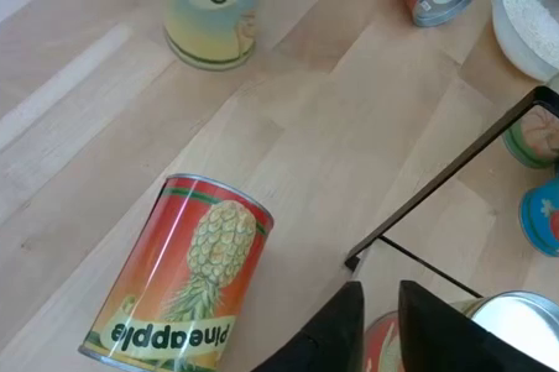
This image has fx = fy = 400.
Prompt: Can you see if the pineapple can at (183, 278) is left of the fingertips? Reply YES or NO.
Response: YES.

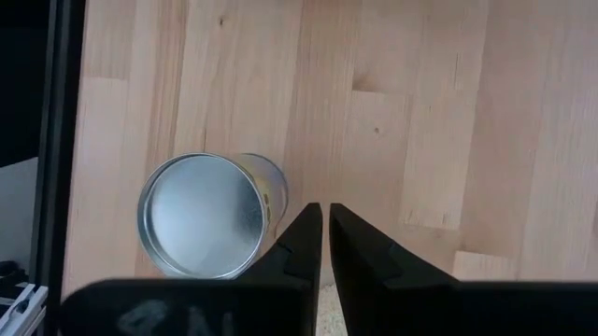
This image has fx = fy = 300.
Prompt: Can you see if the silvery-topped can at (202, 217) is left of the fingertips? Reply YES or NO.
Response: YES.

